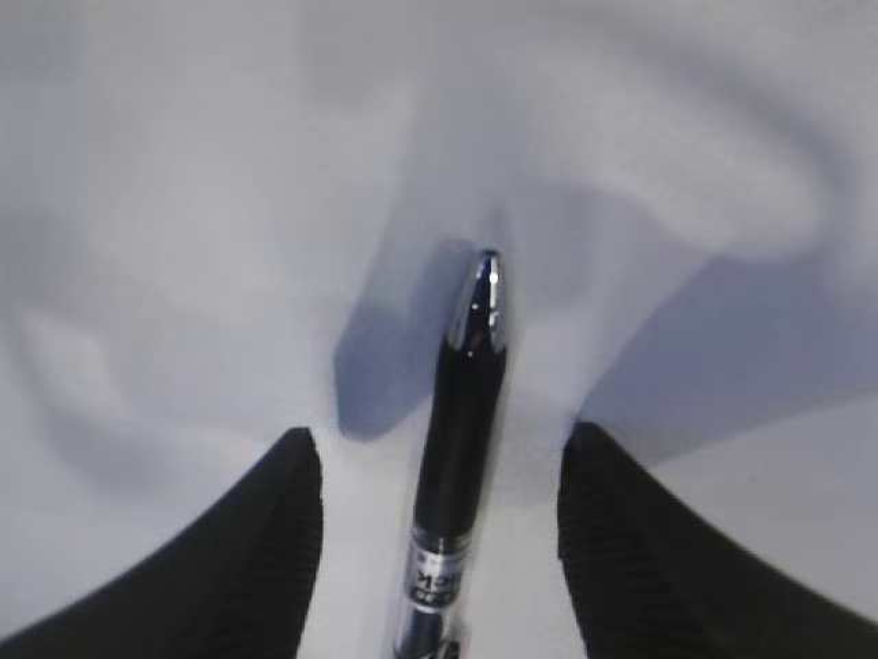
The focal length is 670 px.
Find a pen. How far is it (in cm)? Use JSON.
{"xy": [471, 364], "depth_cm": 10.9}
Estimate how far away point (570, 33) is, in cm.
9.5
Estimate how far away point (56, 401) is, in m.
0.14
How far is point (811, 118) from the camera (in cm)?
9.4
